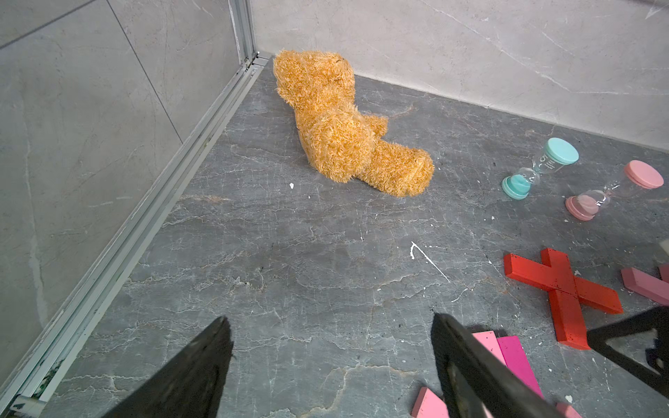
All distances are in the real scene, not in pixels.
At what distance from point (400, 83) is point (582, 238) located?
44.0 centimetres

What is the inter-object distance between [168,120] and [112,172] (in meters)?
0.120

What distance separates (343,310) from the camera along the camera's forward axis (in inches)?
11.14

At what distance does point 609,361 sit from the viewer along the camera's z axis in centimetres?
28.6

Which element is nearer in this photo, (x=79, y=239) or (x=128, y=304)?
(x=128, y=304)

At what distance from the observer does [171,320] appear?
0.847ft

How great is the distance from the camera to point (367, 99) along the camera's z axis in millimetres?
492

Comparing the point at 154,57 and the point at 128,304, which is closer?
the point at 128,304

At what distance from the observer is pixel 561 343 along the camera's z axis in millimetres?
291

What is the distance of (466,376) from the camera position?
7.0 cm

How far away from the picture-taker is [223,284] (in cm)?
28.3

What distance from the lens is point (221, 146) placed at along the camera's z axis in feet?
1.269

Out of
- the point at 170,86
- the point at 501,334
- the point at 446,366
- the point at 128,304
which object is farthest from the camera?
the point at 170,86

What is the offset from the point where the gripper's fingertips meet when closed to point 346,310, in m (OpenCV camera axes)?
(0.015, 0.074, 0.188)

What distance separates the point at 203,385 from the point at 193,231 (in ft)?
0.889

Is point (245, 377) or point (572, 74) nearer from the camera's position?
point (245, 377)

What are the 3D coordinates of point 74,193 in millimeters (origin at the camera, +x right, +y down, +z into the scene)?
(-309, -8, 277)

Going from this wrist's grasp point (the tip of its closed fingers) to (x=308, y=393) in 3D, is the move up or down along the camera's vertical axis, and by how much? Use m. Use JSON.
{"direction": "down", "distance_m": 0.135}

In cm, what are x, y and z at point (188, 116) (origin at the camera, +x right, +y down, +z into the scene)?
(-27.1, -14.8, 43.6)

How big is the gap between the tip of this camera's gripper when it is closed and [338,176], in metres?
0.165

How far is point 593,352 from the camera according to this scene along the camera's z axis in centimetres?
29.0

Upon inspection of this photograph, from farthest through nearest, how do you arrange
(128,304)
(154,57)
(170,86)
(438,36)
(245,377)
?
(438,36) → (170,86) → (154,57) → (128,304) → (245,377)

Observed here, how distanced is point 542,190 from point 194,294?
0.574m

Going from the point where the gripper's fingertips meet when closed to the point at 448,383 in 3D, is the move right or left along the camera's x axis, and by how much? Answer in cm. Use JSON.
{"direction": "right", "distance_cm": 4.0}

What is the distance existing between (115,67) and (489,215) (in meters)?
0.563

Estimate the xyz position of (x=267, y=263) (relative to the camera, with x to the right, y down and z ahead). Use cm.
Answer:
(-8.5, 7.5, 30.1)

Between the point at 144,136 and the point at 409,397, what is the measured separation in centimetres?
48.1
